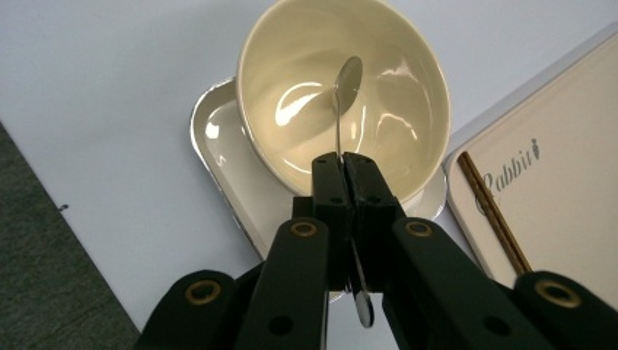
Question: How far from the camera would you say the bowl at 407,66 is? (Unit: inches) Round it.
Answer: The bowl at 407,66 sits about 8 inches away.

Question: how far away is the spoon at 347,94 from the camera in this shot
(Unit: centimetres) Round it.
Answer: Roughly 20 centimetres from the viewpoint.

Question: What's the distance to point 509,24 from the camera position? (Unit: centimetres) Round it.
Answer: Depth: 32 centimetres.

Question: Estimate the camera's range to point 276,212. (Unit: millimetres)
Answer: Roughly 209 millimetres from the viewpoint.

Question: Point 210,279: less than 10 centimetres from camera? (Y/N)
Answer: Y

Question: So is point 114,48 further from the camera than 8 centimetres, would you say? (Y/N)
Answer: Y

